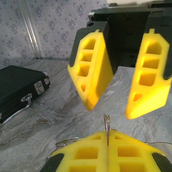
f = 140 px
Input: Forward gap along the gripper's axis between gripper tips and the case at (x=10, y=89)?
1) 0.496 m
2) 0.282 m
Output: 2) 0.282 m
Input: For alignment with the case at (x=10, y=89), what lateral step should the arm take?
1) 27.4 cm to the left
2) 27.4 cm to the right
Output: 1) 27.4 cm to the left
